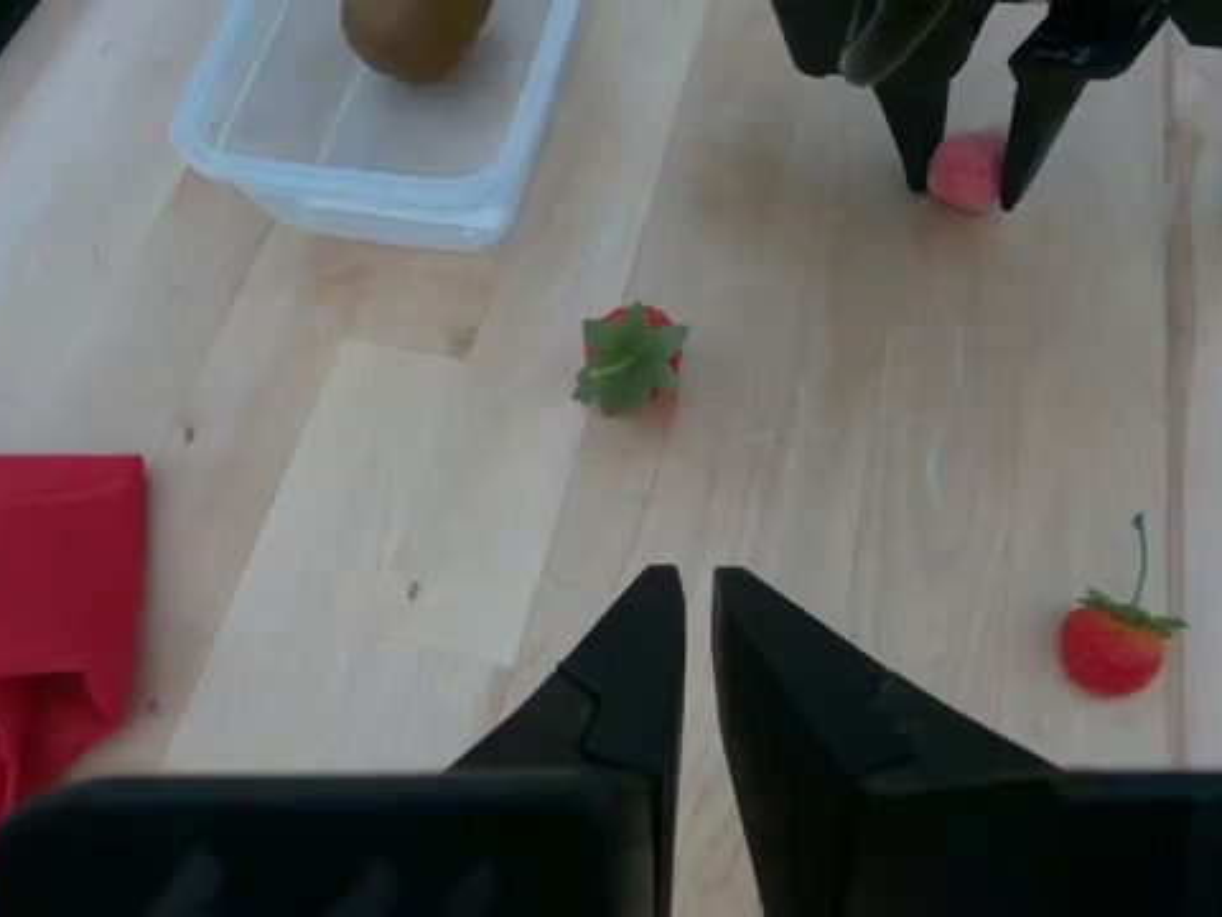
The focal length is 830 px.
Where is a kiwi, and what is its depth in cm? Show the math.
Location: (413, 36)
Endpoints: (350, 42), (474, 42)
Apparent size = 474 - 350 = 124 px
True size ~ 4.7 cm
Depth = focal length * true size / apparent size = 830 * 4.7 / 124 = 31.5 cm
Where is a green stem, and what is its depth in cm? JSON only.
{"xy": [1139, 523], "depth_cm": 24.5}
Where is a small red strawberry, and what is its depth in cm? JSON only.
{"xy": [1116, 638], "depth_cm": 22.5}
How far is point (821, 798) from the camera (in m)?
0.07
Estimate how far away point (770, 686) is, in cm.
7.7
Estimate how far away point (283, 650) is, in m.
0.25
